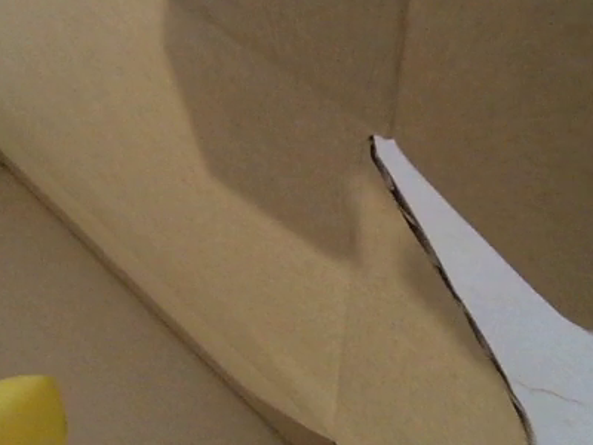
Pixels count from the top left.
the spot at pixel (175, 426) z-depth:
27.4 cm
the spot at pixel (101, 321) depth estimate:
30.5 cm
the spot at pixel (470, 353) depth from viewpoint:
9.6 cm
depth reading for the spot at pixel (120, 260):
29.4 cm
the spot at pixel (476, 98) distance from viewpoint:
6.8 cm
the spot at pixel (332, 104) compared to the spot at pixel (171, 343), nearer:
the spot at pixel (332, 104)
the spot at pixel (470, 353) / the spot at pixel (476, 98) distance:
4.7 cm
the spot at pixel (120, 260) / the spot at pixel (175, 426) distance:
8.3 cm
